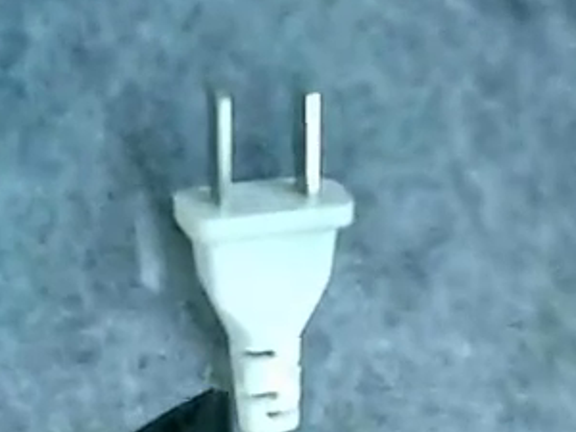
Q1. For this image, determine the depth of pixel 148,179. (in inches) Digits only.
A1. 4.9

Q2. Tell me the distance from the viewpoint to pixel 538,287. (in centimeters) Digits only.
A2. 13.8

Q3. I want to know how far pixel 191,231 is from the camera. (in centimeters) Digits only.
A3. 11.8

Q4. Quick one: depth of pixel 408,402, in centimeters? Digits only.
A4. 13.9

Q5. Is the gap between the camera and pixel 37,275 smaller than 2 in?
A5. No

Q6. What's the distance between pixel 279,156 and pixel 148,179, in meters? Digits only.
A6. 0.019

